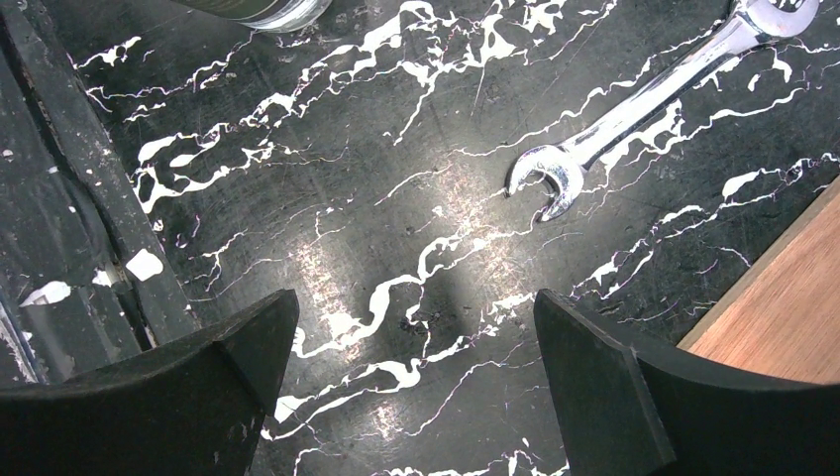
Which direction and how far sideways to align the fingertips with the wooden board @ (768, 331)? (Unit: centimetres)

20.8 centimetres right.

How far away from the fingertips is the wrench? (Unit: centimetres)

28.8 centimetres.

